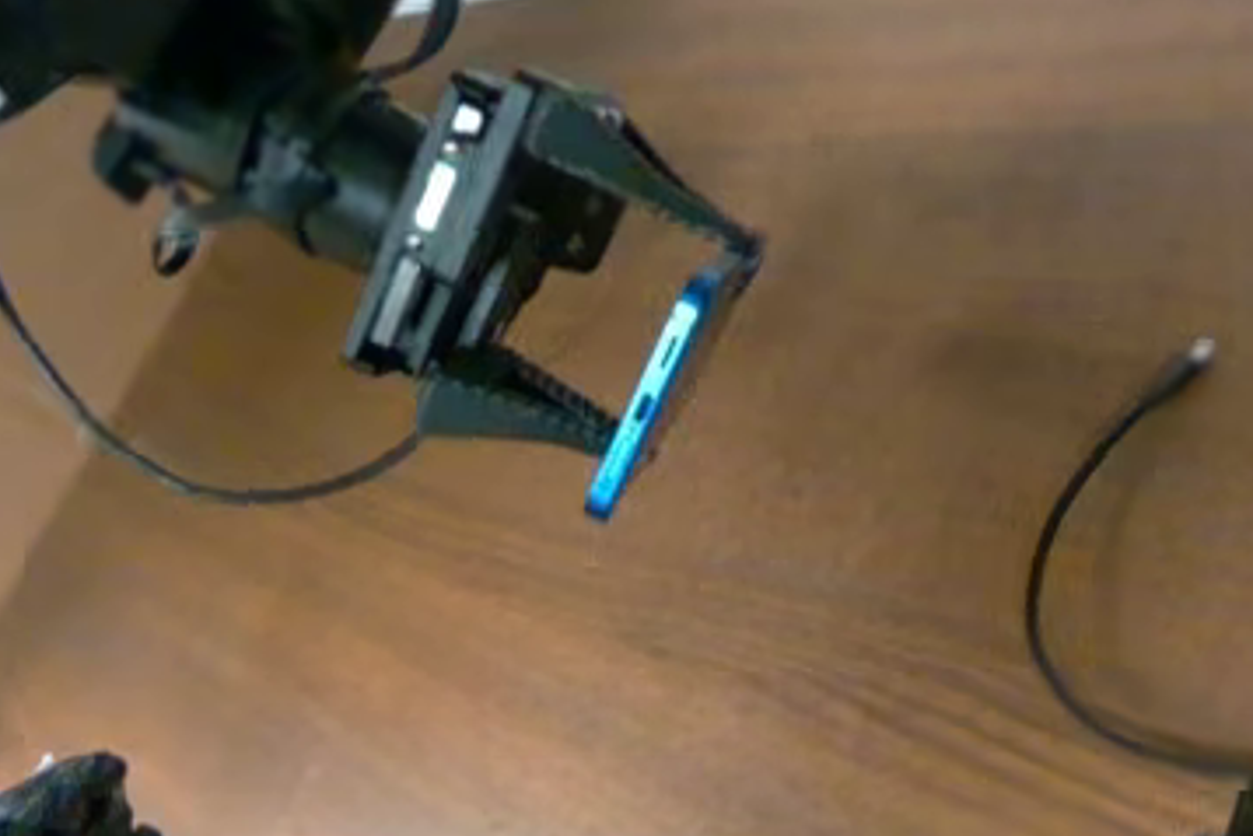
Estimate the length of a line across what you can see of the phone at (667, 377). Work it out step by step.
Real size ~ 8.7 cm
Opposite edges: (599, 515), (721, 271)
Size in the image = sqrt((721 - 599)**2 + (515 - 271)**2) = 273 px
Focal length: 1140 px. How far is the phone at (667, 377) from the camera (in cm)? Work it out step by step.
Distance = focal length * real size / size in the image = 1140 * 8.7 / 273 = 36.3 cm
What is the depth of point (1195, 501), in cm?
38.7
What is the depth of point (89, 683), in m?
0.766
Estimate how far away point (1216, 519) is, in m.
0.380
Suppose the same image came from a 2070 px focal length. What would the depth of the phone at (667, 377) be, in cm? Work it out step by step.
Distance = focal length * real size / size in the image = 2070 * 8.7 / 273 = 66.0 cm
